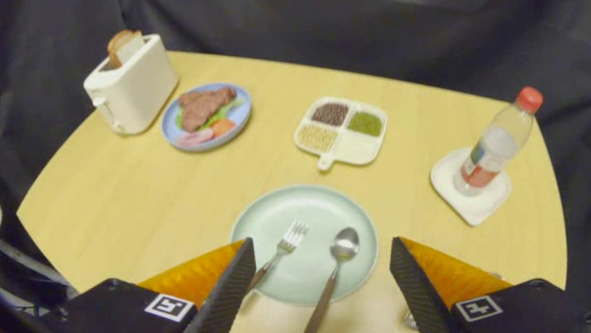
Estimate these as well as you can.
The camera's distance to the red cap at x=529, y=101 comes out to 21.7 cm.
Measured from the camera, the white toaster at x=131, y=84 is 44.1 cm away.
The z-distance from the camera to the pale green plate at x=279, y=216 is 37.9 cm.
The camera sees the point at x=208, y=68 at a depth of 66.9 cm.
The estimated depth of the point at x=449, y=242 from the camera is 32.7 cm.
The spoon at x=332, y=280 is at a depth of 30.3 cm.
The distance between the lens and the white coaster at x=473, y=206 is 34.7 cm.
